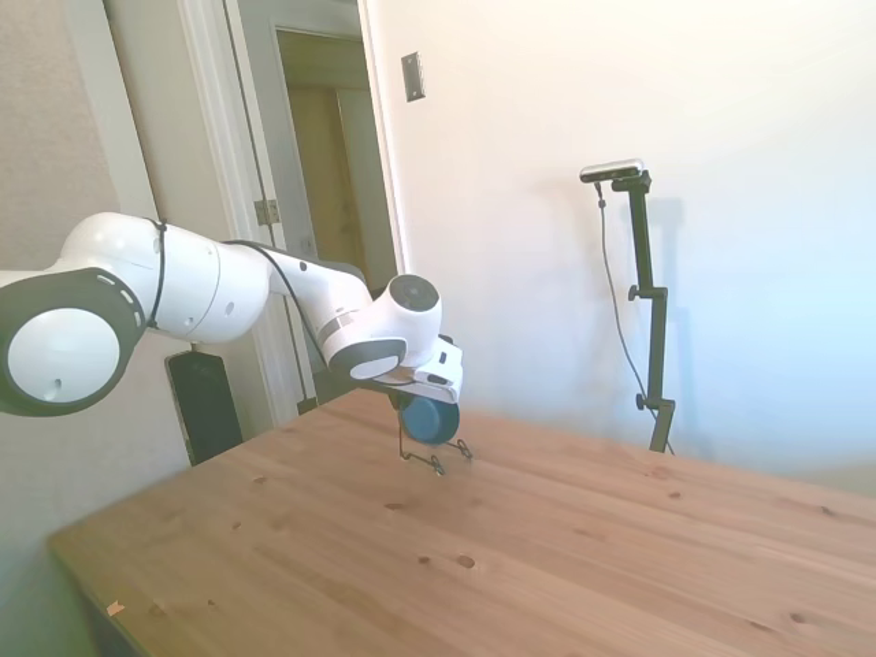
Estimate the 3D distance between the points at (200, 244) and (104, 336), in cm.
15.3
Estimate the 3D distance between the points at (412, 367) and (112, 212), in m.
0.45
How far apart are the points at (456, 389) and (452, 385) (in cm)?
1.3
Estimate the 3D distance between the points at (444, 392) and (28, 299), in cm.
61.3
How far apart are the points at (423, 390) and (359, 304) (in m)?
0.23
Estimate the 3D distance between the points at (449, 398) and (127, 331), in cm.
56.3
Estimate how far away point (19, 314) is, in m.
0.36
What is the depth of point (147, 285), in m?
0.47
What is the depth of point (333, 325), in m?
0.73
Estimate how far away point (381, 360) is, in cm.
73.1
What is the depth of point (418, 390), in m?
0.91
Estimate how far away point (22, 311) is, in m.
0.36
